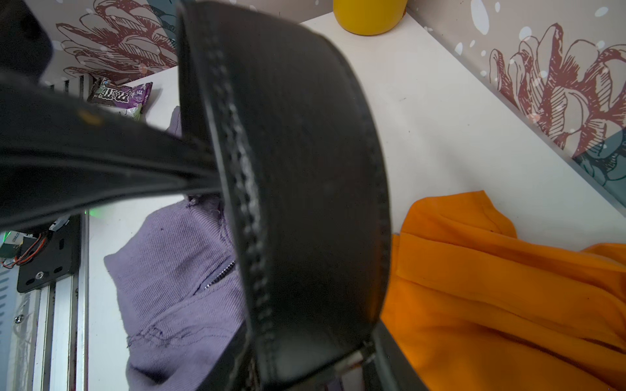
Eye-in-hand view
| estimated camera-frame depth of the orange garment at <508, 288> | 9.1 inches |
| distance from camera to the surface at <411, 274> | 10.3 inches |
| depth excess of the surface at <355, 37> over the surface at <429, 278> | 8.8 inches |
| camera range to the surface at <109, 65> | 19.0 inches |
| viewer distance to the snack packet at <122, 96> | 16.5 inches |
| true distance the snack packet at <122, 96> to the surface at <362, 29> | 19.6 inches |
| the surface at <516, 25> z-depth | 14.5 inches |
